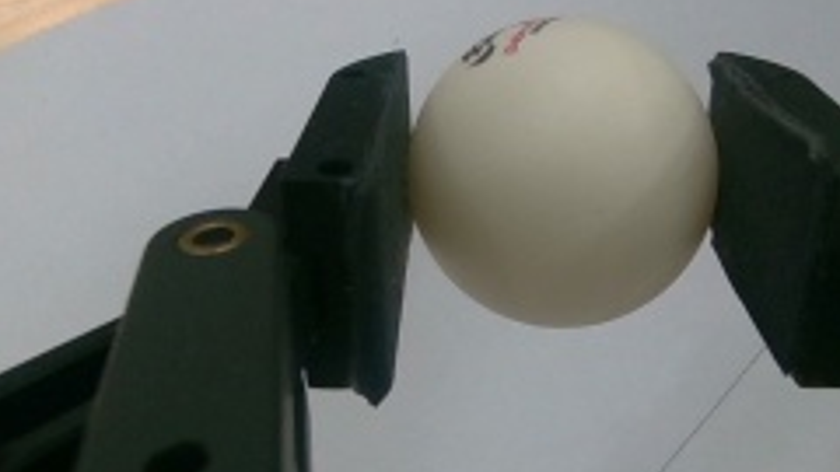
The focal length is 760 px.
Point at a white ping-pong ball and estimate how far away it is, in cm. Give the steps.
Location: (565, 145)
Endpoints: (411, 171), (715, 171)
Span in pixels = 715 − 411 = 304 px
Physical span ≈ 4.2 cm
Depth = focal length × physical span ÷ span in pixels = 760 × 4.2 ÷ 304 = 10.5 cm
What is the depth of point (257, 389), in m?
0.059
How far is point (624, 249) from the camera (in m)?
0.100
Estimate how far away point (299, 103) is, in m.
0.309
